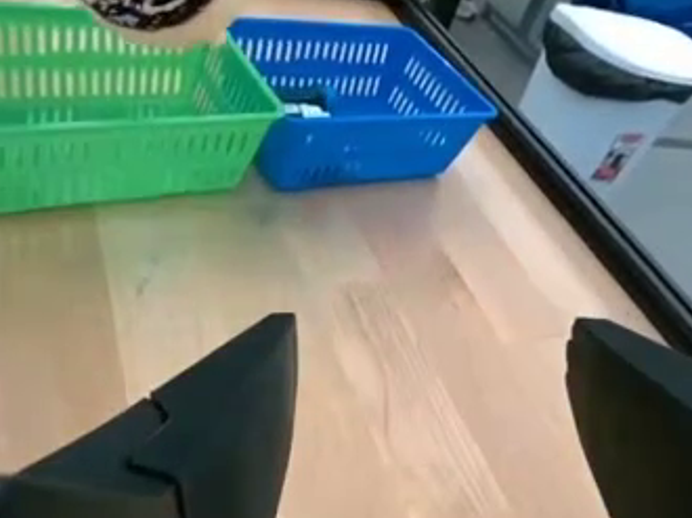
<question>To back the gripper away from the green basket at (97, 137) along the image's horizontal axis, should it move left or right?</question>
<answer>right</answer>
<question>The blue basket at (382, 137) is fixed in place; which horizontal direction should the green basket at (97, 137) be shifted to reach it?</question>
<answer>right</answer>
<question>Advancing 15 cm: do the gripper fingertips stop short of the green basket at (97, 137)? True or false?</question>
<answer>true</answer>
